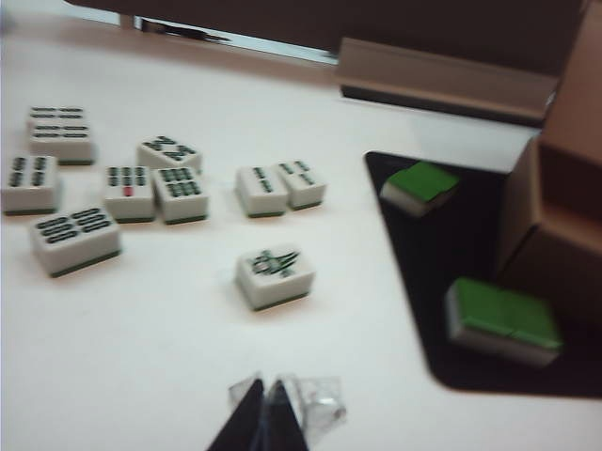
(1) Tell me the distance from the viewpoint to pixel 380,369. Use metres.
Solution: 0.255 m
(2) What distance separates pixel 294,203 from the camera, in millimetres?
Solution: 359 mm
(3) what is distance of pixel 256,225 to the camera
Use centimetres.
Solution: 33.8 cm
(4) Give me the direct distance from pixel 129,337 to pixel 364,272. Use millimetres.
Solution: 165 mm
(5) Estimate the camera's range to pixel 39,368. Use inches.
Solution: 8.4 in
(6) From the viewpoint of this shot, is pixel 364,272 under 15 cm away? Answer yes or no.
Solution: no
